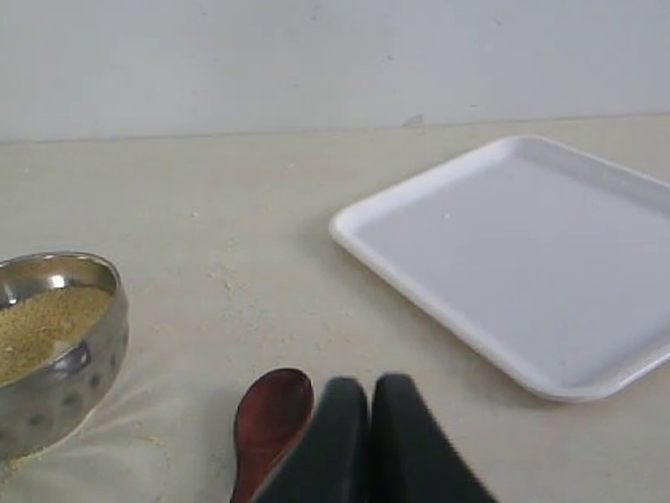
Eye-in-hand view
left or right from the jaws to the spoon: left
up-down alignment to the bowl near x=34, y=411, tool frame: down: 14.8 cm
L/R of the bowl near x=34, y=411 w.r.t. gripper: left
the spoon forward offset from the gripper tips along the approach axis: 24.4 cm
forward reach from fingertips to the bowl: 22.8 cm
